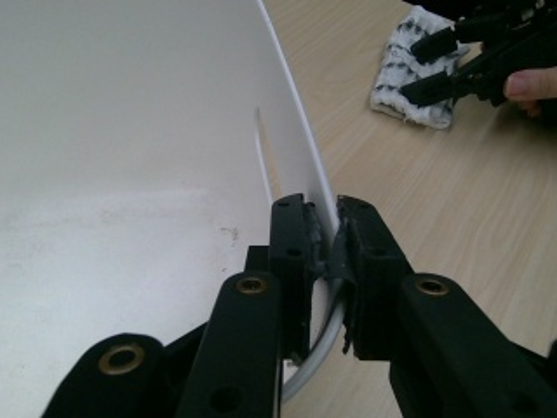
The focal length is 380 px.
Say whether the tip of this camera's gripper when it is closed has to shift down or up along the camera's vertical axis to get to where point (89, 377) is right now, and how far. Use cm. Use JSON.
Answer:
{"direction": "down", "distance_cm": 1.7}

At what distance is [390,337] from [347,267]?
1.7 centimetres

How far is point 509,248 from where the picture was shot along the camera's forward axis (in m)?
0.269

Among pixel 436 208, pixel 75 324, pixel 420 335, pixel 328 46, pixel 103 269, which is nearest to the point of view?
pixel 420 335

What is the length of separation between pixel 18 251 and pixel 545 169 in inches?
16.05

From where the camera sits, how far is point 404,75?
35.5cm

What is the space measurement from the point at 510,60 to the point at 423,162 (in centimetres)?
10.0

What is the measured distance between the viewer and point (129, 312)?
21.9 cm

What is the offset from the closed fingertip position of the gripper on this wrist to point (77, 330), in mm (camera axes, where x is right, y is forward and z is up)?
(-125, 99, -60)

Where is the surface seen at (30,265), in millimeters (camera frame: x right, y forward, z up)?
(-151, 234, -35)

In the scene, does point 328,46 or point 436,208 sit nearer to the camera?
point 436,208

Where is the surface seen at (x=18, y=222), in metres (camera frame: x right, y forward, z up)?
(-0.170, 0.250, -0.009)

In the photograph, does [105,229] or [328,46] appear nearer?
[105,229]

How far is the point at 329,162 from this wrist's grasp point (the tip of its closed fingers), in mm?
200

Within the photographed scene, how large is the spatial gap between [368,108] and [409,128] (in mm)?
43

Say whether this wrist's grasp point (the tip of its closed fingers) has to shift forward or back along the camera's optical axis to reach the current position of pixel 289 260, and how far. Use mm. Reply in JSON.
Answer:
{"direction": "back", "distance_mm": 35}

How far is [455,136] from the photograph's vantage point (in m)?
0.337

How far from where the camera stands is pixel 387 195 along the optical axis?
290 mm

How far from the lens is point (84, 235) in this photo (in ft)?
0.812

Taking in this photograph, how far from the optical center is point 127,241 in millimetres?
247

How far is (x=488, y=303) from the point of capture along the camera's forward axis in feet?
0.794

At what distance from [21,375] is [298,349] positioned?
18.7cm

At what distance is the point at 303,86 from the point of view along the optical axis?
364 mm

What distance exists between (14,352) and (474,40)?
0.408 meters

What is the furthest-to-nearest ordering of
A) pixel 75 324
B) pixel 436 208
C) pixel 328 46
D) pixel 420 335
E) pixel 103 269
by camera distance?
1. pixel 328 46
2. pixel 436 208
3. pixel 103 269
4. pixel 75 324
5. pixel 420 335

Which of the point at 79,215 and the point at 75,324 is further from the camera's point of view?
the point at 79,215

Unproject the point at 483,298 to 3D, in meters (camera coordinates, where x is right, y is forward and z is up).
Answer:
(0.135, 0.244, -0.059)
